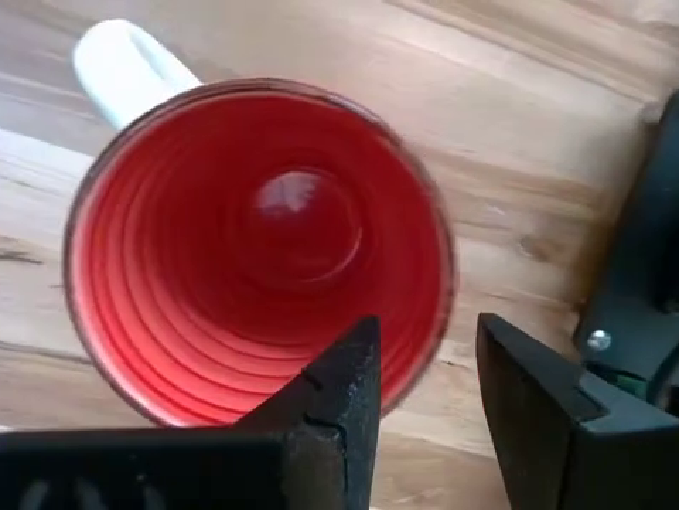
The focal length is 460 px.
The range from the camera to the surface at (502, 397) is 8 cm.
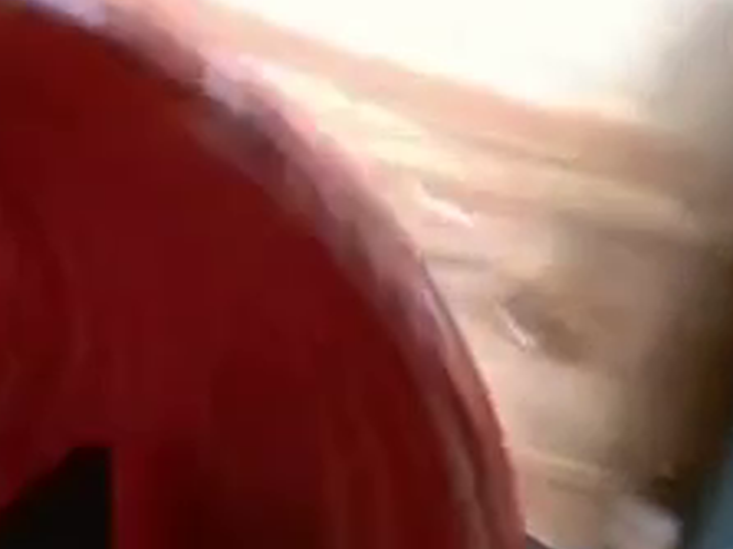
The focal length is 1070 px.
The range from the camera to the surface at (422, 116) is 17 cm.
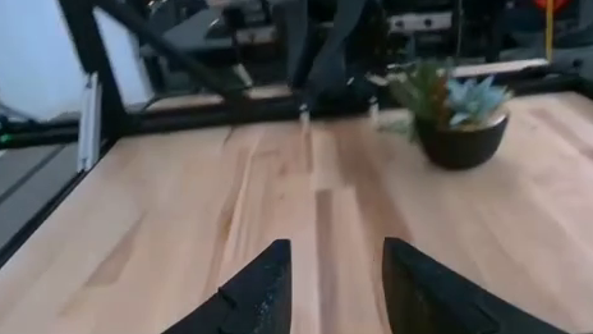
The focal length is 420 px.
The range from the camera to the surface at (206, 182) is 52 cm.
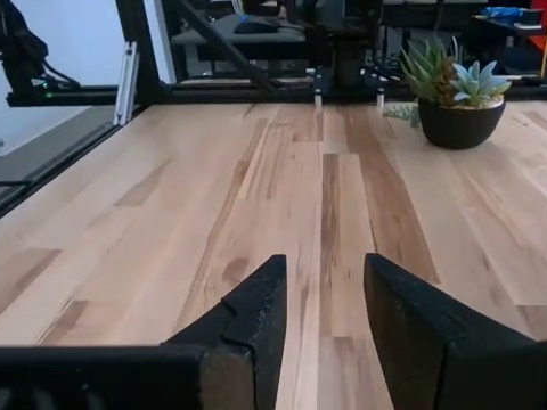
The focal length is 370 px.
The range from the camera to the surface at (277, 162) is 45 cm.
